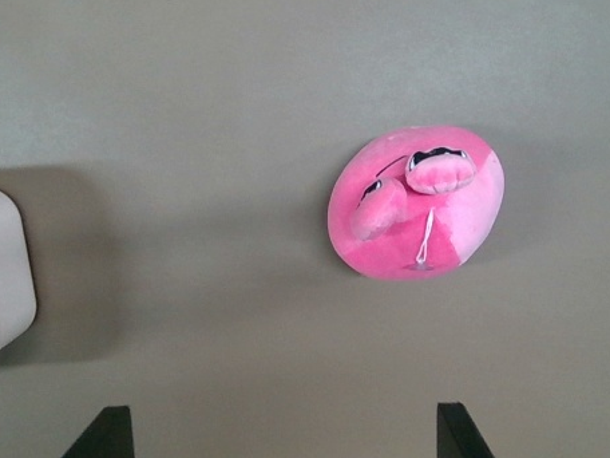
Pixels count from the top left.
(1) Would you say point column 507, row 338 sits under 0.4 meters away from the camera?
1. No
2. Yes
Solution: 1
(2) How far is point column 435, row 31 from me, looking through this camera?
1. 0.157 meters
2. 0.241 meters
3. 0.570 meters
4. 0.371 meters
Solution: 3
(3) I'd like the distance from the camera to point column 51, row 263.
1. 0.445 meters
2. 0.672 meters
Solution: 2
